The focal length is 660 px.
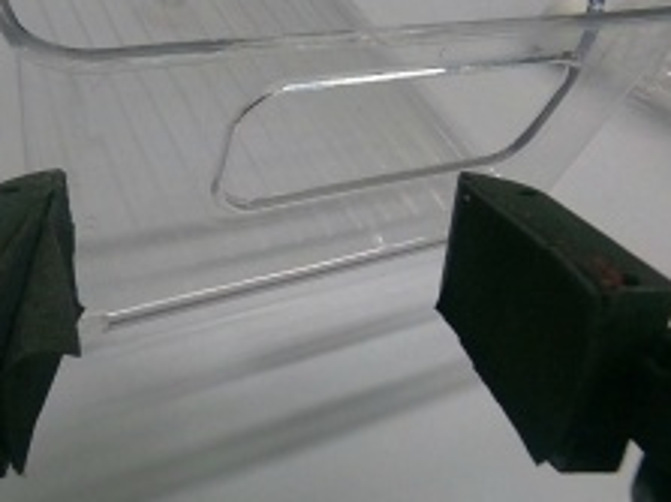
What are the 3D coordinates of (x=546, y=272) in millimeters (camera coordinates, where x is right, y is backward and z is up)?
(27, -92, -3)

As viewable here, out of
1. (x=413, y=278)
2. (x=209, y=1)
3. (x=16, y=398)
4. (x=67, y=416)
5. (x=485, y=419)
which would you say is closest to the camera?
(x=16, y=398)

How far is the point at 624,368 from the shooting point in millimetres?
86

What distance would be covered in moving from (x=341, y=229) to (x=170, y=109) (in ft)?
0.28

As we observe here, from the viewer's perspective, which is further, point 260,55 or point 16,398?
point 260,55

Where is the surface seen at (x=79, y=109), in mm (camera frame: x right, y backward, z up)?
(-43, -106, 24)

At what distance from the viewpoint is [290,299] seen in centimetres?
17.7

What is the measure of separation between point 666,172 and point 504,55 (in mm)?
154

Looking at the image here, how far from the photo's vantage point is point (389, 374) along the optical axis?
174 mm

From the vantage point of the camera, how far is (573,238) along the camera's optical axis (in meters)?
0.09

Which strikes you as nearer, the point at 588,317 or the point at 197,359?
the point at 588,317

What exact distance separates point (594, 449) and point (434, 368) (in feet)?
0.29

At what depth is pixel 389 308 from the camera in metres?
0.19

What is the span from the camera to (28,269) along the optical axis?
0.273 feet

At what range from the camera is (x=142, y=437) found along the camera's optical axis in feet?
0.47

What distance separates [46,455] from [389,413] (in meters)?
0.08

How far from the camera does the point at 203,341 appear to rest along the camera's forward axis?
0.16 meters

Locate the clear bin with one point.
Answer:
[371,127]
